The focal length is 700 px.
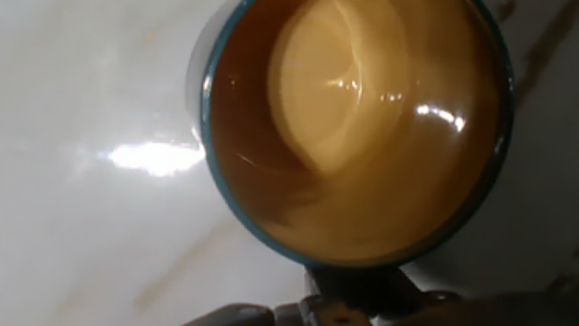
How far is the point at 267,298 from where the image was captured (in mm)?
314

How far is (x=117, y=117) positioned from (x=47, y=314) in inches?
3.71

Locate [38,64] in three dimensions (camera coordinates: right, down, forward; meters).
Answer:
(-0.111, -0.043, 0.301)

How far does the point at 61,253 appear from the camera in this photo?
12.20 inches

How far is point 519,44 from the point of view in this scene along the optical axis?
1.008ft

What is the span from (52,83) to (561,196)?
22.7 centimetres

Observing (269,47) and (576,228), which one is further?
(576,228)

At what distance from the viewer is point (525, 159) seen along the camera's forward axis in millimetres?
313

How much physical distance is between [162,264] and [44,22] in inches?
4.68

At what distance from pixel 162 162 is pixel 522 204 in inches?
6.21

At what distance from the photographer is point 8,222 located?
0.308m

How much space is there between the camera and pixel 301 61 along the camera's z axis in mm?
263

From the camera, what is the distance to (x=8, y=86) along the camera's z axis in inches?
11.86

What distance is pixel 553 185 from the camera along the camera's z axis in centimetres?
31.4

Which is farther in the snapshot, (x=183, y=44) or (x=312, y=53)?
(x=183, y=44)

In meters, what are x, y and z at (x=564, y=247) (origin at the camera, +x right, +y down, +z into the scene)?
(0.118, 0.036, 0.317)

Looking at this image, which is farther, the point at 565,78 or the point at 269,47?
the point at 565,78

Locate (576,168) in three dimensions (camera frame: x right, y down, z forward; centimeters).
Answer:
(12.3, 0.2, 31.4)

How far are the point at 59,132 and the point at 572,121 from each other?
22.2 cm

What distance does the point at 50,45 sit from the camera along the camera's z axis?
300mm
